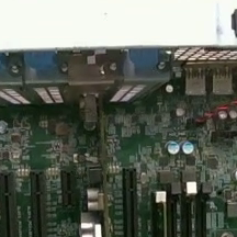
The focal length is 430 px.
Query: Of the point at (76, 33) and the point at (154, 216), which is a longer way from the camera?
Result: I think the point at (154, 216).
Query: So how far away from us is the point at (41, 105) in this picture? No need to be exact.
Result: It's 29 centimetres away.
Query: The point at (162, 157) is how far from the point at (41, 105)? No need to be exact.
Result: Somewhere around 9 centimetres.
